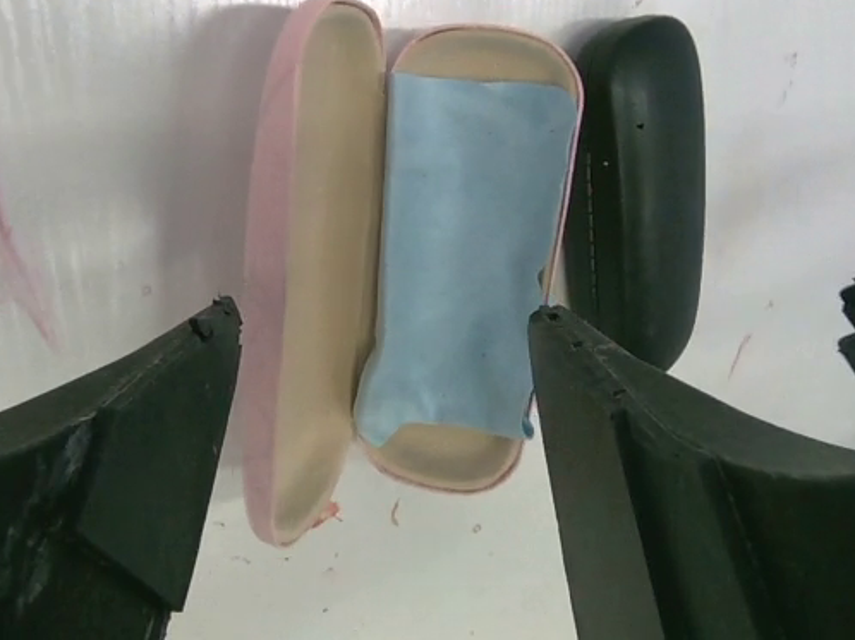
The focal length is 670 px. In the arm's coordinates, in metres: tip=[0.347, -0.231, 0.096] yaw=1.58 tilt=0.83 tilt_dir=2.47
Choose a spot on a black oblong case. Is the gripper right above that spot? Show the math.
Black oblong case: pixel (636, 227)
Going straight down, the gripper lands at: (257, 243)
Offset right in the image: about 0.136 m
Offset up in the image: about -0.007 m, ignoring height (the point only appears above the landing spot because of the viewpoint)
Image right, in the arm's axes = (cos(yaw), sin(yaw)) = (cos(1.58), sin(1.58)) = (-0.009, 1.000)
Image up, in the arm's axes = (-sin(yaw), cos(yaw)) = (-1.000, -0.009)
Move = offset right * image right + offset up * image up = 0.136 * (-0.009, 1.000) + (-0.007) * (-1.000, -0.009) = (0.006, 0.136) m
New position = tip + move = (0.347, -0.231) + (0.006, 0.136) = (0.353, -0.095) m
Length of the move = sqrt(0.006^2 + 0.136^2) = 0.136 m
Lined up (within 0.02 m)? 0.136 >= 0.02, so no
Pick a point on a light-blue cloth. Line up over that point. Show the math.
Light-blue cloth: pixel (474, 150)
Going straight down, the gripper lands at: (257, 243)
Offset right in the image: about 0.069 m
Offset up in the image: about 0.026 m
Image right, in the arm's axes = (cos(yaw), sin(yaw)) = (cos(1.58), sin(1.58)) = (-0.009, 1.000)
Image up, in the arm's axes = (-sin(yaw), cos(yaw)) = (-1.000, -0.009)
Move = offset right * image right + offset up * image up = 0.069 * (-0.009, 1.000) + 0.026 * (-1.000, -0.009) = (-0.027, 0.069) m
New position = tip + move = (0.347, -0.231) + (-0.027, 0.069) = (0.320, -0.162) m
Length of the move = sqrt((-0.027)^2 + 0.069^2) = 0.074 m
Lined up before moving (within 0.02 m)? 0.074 >= 0.02, so no
